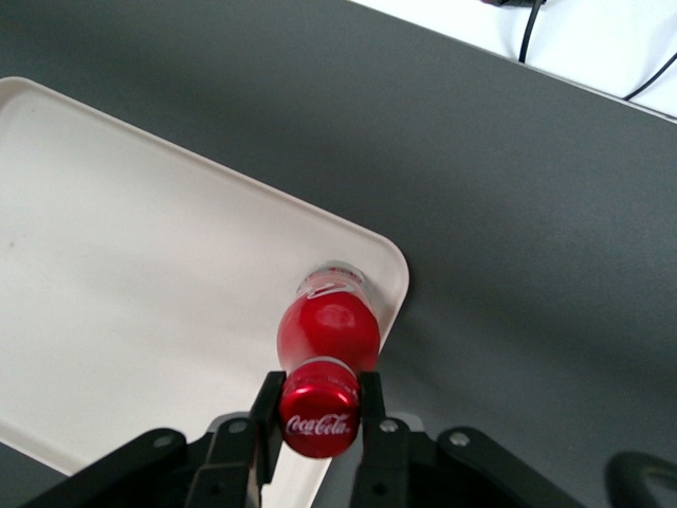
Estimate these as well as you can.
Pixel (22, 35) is 0 cm above the work surface.
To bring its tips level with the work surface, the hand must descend 17 cm.
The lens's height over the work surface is 32 cm.
